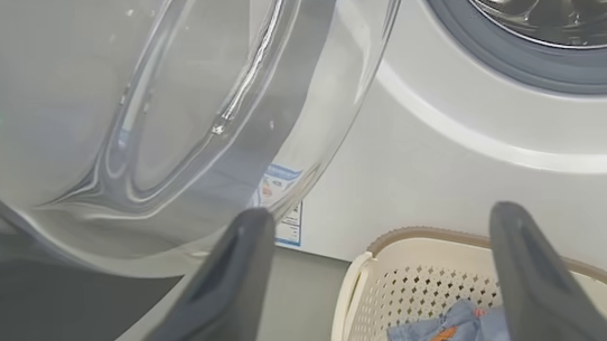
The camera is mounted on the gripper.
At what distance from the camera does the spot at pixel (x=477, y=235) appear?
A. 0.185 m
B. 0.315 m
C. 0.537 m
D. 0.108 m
C
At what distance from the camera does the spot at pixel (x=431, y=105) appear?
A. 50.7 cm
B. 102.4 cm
A
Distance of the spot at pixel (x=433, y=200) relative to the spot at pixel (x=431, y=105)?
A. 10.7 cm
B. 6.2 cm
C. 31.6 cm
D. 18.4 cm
A
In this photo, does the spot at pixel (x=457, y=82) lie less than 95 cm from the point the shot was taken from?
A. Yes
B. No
A
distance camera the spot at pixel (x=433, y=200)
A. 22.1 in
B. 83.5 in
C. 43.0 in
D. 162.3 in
A
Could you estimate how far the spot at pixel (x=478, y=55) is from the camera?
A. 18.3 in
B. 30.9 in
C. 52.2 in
A
